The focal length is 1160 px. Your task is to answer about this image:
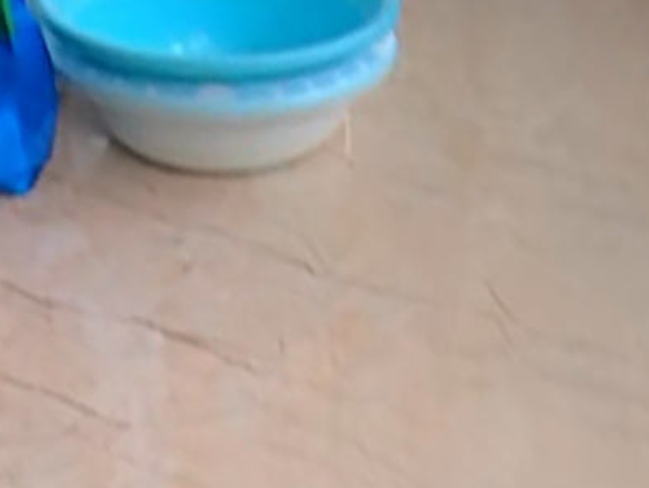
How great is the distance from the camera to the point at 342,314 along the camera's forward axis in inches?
32.27

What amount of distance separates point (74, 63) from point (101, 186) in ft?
0.335

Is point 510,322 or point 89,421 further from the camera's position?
point 510,322

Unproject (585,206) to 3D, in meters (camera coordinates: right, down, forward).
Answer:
(0.217, -0.032, 0.961)

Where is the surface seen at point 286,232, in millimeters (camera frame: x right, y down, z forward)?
(-29, -9, 914)

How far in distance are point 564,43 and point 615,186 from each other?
10.49 inches

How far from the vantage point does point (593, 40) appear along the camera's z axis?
120.7cm

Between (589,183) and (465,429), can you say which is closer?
(465,429)

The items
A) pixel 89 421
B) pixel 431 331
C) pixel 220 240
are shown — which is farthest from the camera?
pixel 220 240

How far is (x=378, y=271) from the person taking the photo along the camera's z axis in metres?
0.867

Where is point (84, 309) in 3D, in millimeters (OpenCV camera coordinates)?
(-164, 46, 809)

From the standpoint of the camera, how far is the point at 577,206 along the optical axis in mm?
961

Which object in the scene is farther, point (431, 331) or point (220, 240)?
point (220, 240)

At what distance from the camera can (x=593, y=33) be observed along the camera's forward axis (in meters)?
1.224

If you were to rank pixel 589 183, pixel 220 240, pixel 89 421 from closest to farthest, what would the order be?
1. pixel 89 421
2. pixel 220 240
3. pixel 589 183

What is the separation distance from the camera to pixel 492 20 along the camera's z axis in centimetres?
128.6

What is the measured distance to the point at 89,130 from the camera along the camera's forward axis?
116.3 centimetres

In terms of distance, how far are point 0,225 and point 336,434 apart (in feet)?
1.113

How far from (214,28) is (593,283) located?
364 mm

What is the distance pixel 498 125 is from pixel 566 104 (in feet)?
0.269

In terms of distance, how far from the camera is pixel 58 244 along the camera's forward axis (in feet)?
2.922

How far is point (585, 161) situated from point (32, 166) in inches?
18.48

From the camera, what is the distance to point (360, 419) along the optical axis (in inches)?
28.47
